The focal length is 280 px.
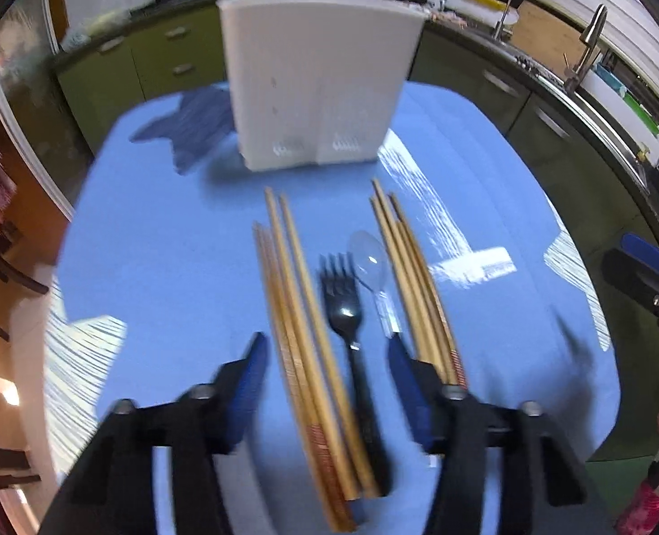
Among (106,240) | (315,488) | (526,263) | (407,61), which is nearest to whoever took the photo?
(315,488)

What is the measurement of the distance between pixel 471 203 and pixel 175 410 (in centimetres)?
29.2

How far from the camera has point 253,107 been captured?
17.6cm

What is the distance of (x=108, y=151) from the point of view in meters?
0.251

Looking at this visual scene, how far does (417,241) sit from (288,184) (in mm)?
123

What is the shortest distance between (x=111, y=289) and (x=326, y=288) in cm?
17.6

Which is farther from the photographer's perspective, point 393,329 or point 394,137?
point 394,137

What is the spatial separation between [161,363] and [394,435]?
6.40 inches

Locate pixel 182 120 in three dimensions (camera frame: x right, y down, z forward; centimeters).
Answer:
(-18.6, -18.8, 27.9)

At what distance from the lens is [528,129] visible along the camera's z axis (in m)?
0.524

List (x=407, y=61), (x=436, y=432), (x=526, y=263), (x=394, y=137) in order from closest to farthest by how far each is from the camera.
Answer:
(x=436, y=432) < (x=407, y=61) < (x=526, y=263) < (x=394, y=137)

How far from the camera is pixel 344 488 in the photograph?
0.129 m

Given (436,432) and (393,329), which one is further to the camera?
(393,329)

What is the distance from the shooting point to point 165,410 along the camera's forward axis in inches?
2.63

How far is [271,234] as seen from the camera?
210 millimetres

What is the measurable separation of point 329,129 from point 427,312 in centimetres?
16.7

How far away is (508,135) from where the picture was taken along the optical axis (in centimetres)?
59.2

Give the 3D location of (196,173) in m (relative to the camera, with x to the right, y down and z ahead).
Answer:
(-0.130, -0.093, 0.236)

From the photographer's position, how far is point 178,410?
6.3cm

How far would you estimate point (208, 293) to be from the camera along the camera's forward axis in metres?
0.183

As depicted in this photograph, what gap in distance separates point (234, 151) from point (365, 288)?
0.190m

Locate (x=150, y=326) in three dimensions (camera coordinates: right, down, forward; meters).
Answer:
(-0.129, 0.042, 0.166)

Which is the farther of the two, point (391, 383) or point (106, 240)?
point (106, 240)
